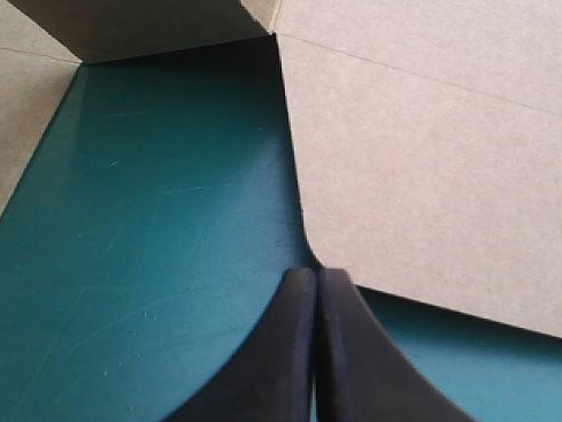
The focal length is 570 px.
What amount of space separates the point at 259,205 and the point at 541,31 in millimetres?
173

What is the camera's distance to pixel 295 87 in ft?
0.854

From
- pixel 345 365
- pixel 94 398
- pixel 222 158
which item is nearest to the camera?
pixel 345 365

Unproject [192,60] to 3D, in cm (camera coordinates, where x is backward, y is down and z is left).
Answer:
(-27.2, -7.3, 4.3)

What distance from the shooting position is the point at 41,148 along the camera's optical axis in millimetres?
248

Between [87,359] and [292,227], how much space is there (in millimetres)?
87

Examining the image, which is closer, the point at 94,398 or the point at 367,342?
the point at 367,342

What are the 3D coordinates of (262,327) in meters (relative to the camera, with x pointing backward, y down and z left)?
(-0.095, 0.019, 0.003)

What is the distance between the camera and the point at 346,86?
0.261 m

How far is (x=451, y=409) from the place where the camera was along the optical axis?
73mm

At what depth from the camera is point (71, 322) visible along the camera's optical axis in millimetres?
213

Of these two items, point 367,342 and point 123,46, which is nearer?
point 367,342

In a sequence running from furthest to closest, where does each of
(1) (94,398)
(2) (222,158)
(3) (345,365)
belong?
(2) (222,158)
(1) (94,398)
(3) (345,365)

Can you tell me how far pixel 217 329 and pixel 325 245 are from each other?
0.167 ft

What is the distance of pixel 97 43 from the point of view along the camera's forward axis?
253 millimetres

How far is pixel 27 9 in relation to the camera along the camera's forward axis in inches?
9.13

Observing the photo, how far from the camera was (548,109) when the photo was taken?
0.839 feet

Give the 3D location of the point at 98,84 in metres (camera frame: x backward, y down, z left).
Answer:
(-0.265, -0.059, 0.085)

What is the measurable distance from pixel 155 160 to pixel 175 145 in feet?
0.035

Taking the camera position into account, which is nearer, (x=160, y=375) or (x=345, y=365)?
(x=345, y=365)

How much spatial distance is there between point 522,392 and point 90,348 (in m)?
0.151

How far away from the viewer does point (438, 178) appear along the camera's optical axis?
239 millimetres

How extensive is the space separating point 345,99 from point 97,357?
5.78 inches
